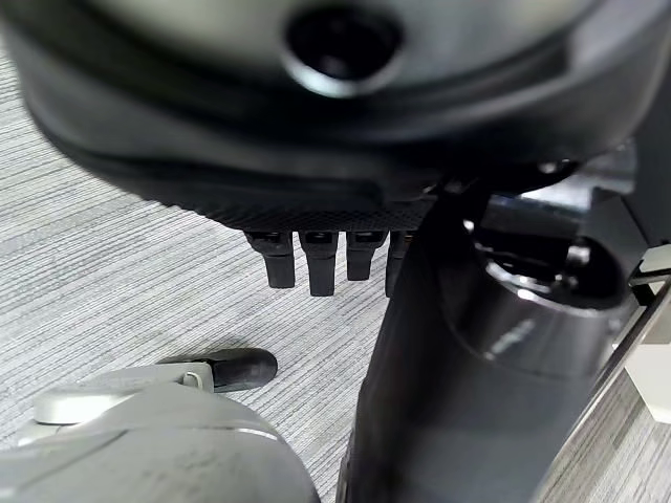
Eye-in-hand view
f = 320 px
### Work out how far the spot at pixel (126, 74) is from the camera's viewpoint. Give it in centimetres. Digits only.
4.6

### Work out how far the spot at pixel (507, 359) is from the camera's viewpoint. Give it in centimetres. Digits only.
5.8

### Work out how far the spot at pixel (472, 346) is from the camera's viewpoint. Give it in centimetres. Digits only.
5.9

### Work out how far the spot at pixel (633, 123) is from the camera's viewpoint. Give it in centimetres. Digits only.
5.0

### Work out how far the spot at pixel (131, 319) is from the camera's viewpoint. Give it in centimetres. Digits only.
54.1

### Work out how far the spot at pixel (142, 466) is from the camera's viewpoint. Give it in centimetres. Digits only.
11.9

